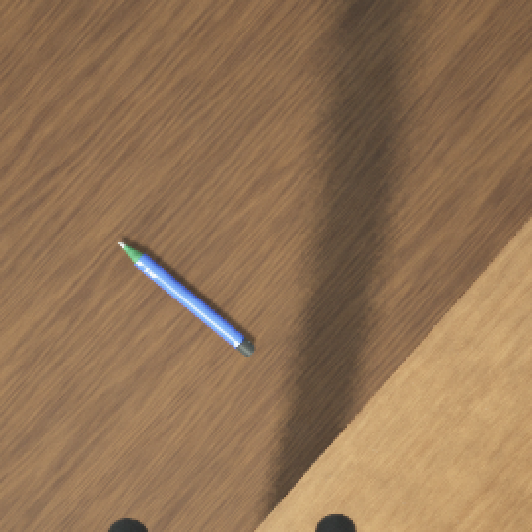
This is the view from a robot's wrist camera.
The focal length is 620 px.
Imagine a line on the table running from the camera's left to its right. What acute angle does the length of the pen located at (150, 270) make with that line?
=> approx. 42°
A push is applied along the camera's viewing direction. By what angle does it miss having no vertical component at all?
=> approx. 78°
